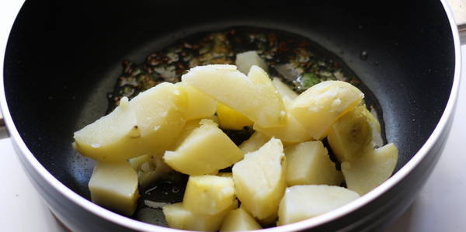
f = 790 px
**What's the distance between the spot at pixel (152,108) and the diced potato at (135,126)? No need to be exact. Tell me briefly.**
Looks like 1 centimetre.

**What's the distance between the spot at pixel (453,147) and the spot at pixel (234,29)? No need to be exact. Tell me briefly.**
Looks like 14 centimetres.

**Quick one: depth of the spot at pixel (152,108)? No need to be exact. Tell me briefly.**
35 centimetres from the camera.

